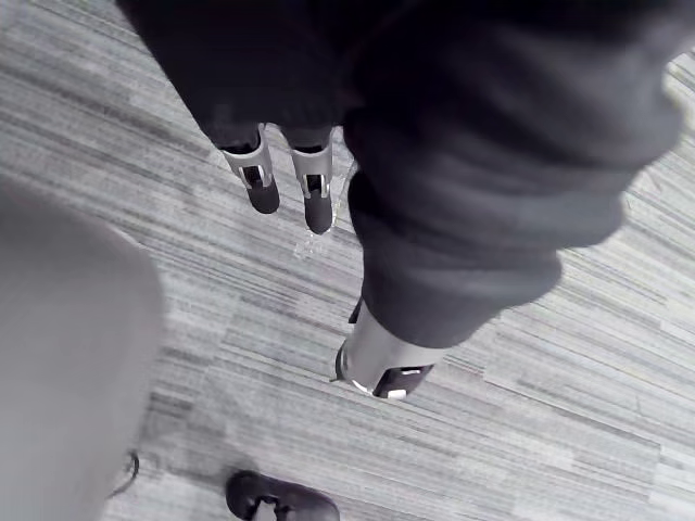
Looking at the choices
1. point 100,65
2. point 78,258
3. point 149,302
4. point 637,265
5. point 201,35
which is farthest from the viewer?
point 637,265

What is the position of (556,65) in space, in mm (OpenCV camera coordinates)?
(26, -26, 41)

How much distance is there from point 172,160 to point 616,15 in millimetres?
567

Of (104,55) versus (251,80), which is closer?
(251,80)

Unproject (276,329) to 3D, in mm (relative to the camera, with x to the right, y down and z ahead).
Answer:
(-125, 91, 516)

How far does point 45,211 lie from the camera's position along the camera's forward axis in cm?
11.6

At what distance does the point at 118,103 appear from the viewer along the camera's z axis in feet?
1.571

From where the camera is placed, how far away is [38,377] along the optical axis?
95mm

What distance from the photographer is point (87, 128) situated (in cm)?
46.9

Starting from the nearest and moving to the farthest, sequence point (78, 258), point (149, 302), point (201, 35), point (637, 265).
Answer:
1. point (201, 35)
2. point (78, 258)
3. point (149, 302)
4. point (637, 265)

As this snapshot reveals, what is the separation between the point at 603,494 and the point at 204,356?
73.9 centimetres

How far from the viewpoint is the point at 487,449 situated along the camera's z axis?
56.5cm

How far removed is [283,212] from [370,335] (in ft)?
1.521

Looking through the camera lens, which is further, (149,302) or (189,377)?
(189,377)

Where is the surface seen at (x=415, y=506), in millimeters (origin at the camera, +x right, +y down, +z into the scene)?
(97, 381, 532)

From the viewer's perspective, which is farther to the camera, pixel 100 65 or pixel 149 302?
pixel 100 65

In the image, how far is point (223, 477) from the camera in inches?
19.28

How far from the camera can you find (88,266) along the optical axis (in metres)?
0.116

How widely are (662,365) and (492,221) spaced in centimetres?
83.7

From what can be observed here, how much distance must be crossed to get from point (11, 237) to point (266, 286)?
1.377 feet

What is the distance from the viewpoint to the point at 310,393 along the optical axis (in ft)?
1.712

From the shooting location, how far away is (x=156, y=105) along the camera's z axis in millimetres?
490

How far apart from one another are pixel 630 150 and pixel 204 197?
0.538 meters
